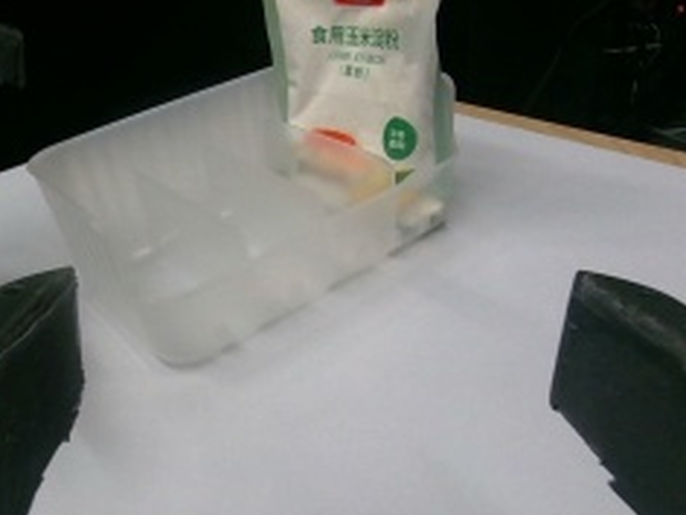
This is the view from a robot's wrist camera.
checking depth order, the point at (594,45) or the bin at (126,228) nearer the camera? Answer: The bin at (126,228)
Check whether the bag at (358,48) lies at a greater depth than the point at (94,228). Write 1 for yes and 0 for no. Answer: 1
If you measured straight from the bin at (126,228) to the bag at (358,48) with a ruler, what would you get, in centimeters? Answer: About 18.8 centimeters
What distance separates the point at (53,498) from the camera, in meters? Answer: About 0.257 meters
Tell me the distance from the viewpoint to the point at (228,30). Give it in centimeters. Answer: About 136.9 centimeters
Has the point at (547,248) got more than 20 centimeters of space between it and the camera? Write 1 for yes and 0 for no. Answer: 1
